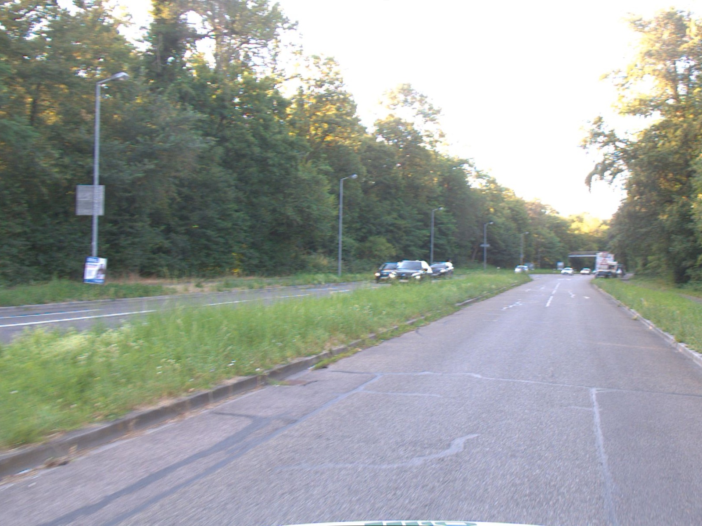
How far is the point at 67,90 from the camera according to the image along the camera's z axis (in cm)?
2765

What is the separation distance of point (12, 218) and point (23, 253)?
7.38 ft

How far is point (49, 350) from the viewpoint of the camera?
7.82 meters

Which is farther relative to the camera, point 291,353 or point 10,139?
point 10,139

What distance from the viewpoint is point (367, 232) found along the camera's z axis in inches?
2963

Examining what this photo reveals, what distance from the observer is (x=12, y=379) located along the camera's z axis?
6.83 meters

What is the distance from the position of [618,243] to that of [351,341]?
45.9 metres

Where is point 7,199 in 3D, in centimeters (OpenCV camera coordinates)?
(-1196, -212, 2524)

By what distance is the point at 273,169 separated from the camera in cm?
4568

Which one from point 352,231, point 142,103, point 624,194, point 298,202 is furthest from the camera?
point 352,231

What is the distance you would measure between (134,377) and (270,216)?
39.6 meters

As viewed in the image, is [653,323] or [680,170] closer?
[653,323]

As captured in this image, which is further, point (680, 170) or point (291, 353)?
point (680, 170)

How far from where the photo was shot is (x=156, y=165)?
106 ft

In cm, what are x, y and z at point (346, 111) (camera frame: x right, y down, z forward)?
(-43, -1334, 6567)

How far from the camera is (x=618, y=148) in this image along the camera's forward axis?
184 ft

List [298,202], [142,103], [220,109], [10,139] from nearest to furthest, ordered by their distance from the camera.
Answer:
[10,139] → [142,103] → [220,109] → [298,202]

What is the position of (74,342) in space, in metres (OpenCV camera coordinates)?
(-3.08, 0.85, 8.08)

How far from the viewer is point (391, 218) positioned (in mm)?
76387

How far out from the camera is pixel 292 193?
48.2 metres

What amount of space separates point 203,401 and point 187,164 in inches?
1054

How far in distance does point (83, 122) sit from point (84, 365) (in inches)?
938

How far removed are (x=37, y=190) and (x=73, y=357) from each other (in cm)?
2122
